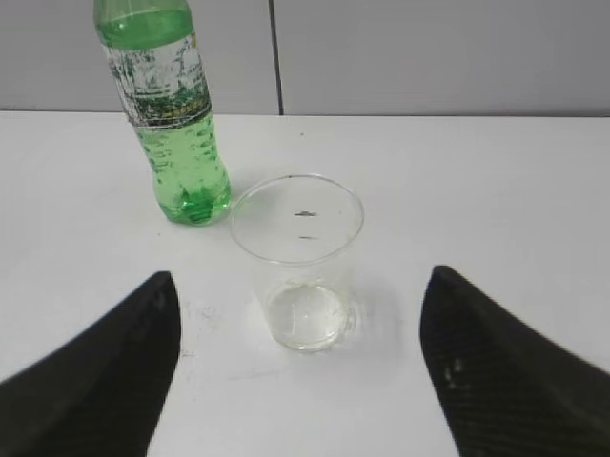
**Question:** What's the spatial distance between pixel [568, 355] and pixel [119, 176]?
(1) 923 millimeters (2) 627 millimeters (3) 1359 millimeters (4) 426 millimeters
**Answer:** (4)

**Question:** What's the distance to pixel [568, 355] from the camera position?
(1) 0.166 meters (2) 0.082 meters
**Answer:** (2)

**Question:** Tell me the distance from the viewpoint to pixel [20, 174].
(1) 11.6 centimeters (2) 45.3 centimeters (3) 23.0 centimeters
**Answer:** (2)

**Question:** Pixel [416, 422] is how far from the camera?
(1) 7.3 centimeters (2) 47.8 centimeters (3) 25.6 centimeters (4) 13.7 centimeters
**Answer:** (3)

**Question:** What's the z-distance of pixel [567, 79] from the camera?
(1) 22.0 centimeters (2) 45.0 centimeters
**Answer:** (2)

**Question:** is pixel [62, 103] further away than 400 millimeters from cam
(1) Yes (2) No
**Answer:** (1)

